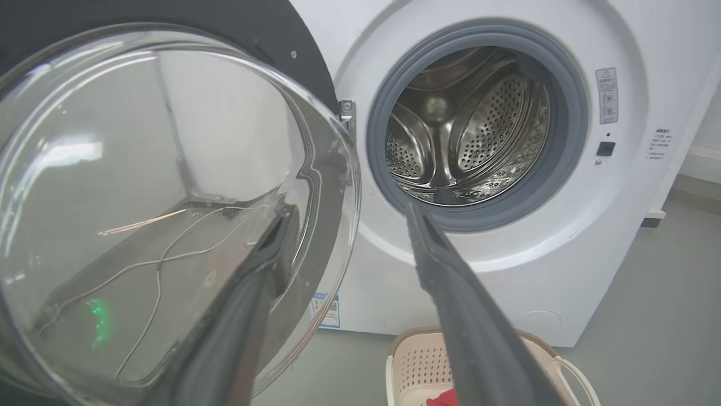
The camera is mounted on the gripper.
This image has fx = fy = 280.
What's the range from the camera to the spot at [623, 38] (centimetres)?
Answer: That's 34.5 centimetres.
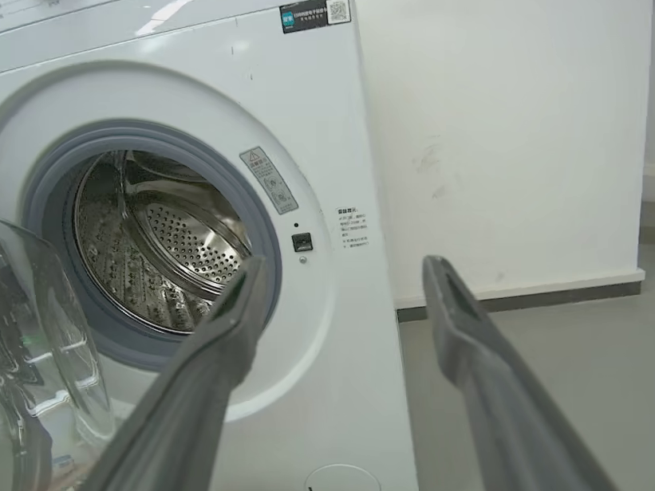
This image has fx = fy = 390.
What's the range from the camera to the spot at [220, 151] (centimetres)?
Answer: That's 44.2 centimetres.
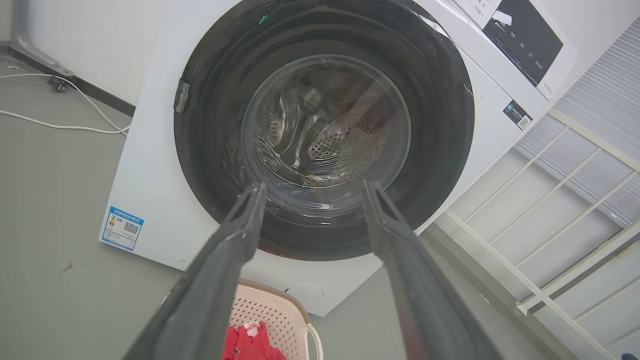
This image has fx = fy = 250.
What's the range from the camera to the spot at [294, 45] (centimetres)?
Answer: That's 35.4 centimetres.
